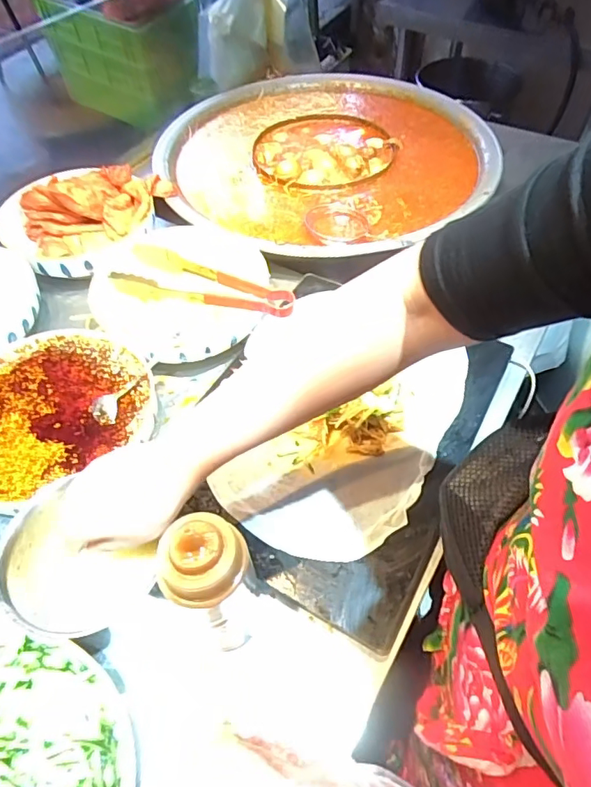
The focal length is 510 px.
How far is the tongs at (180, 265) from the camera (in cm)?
65.5
